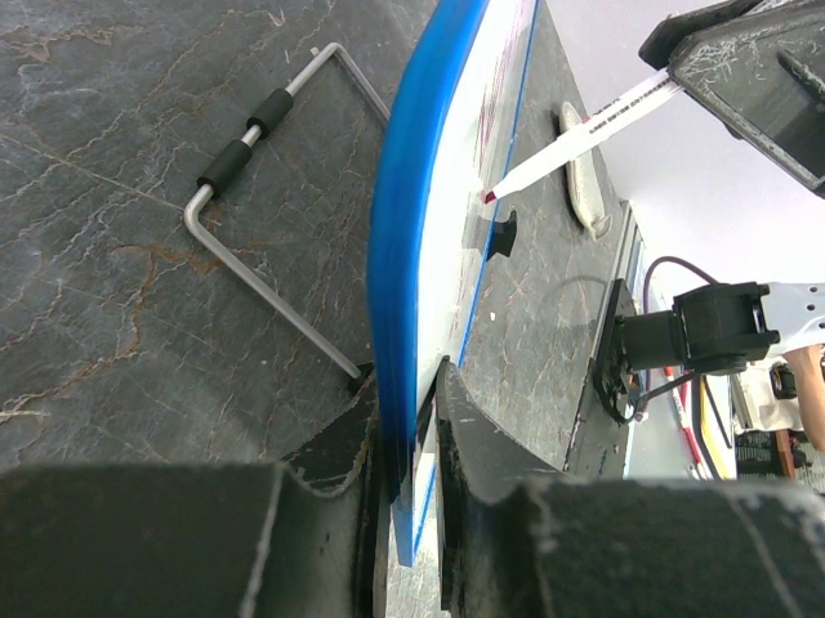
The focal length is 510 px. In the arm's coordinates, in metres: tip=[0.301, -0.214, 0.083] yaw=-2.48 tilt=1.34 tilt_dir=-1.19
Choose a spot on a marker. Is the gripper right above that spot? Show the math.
Marker: pixel (658, 89)
Spot straight below the gripper: (259, 404)
Gap right in the picture ≈ 0.044 m
Gap up in the picture ≈ 0.096 m
Picture right, in the arm's axes = (cos(yaw), sin(yaw)) = (cos(-2.48), sin(-2.48)) = (-0.789, -0.614)
Picture up, in the arm's axes = (-sin(yaw), cos(yaw)) = (0.614, -0.789)
Move = gap right × picture right + gap up × picture up = 0.044 × (-0.789, -0.614) + 0.096 × (0.614, -0.789) = (0.024, -0.103) m
Goal = tip + move = (0.301, -0.214) + (0.024, -0.103) = (0.325, -0.317) m
Length of the move = √(0.024² + (-0.103)²) = 0.106 m
Lined up (within 0.02 m)? 0.106 ≥ 0.02, so no
